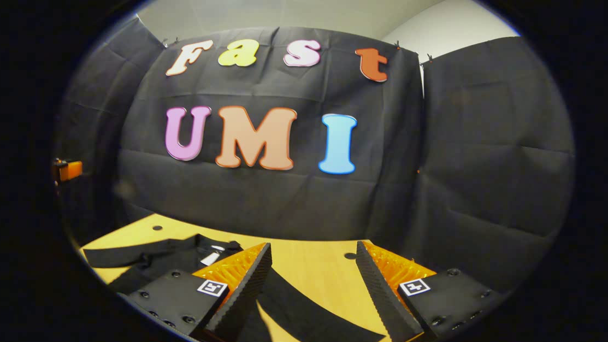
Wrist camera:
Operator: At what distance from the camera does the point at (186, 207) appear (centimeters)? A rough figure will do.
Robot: About 74 cm from the camera.
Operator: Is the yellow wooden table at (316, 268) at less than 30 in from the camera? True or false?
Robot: True.
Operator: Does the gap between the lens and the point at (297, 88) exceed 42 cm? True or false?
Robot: True.
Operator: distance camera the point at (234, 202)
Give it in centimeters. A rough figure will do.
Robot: Maybe 76 cm.
